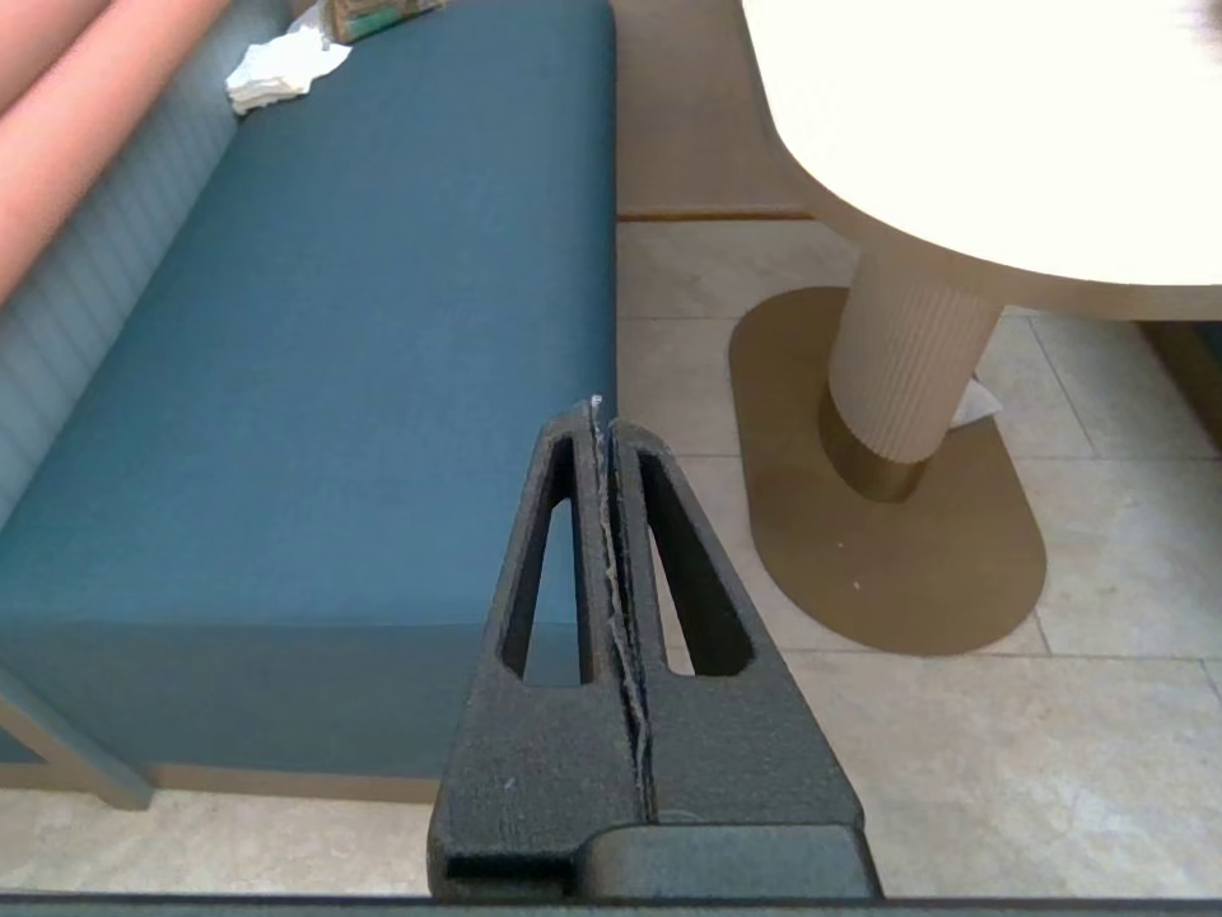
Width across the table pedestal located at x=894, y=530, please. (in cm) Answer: Approximately 38.4 cm
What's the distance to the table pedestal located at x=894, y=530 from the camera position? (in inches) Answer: Approximately 44.1 in
